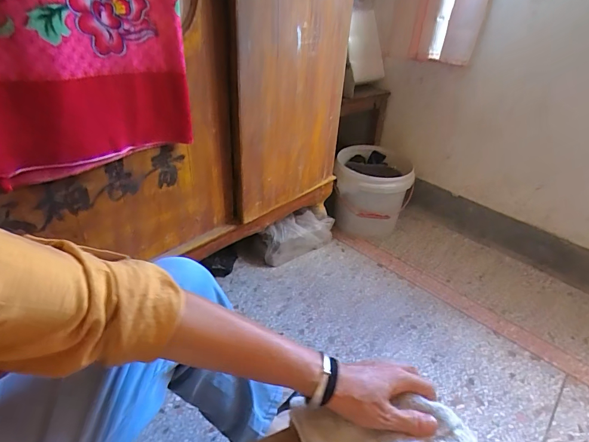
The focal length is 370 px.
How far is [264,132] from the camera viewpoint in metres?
0.843

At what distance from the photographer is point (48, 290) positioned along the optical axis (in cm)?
26.7

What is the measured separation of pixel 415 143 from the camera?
1416 mm

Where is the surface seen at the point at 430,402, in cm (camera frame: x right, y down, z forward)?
(13.8, 18.3, 36.9)

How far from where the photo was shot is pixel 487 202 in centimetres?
125.7

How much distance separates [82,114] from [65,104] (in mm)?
27

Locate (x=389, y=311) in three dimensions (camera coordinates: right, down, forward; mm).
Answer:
(269, 255, 1029)

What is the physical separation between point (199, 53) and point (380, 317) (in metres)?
0.780

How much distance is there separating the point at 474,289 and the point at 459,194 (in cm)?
36.1

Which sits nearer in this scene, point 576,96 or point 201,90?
point 201,90

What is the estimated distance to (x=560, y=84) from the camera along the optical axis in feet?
3.530

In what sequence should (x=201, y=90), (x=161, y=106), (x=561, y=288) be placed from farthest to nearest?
(x=561, y=288)
(x=201, y=90)
(x=161, y=106)

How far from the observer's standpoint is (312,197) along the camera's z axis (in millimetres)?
1099

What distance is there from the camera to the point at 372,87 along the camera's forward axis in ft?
4.490

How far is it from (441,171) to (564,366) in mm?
724

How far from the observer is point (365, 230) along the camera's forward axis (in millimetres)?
1279

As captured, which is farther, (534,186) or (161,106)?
(534,186)

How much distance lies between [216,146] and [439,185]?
91.5 centimetres

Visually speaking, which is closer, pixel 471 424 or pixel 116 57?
pixel 116 57

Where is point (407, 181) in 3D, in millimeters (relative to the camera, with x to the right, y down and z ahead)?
(365, -128, 1175)

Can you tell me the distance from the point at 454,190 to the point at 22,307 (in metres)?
1.327

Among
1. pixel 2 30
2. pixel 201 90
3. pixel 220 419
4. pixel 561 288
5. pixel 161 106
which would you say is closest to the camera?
pixel 2 30

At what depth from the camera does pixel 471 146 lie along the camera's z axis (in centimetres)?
126.3
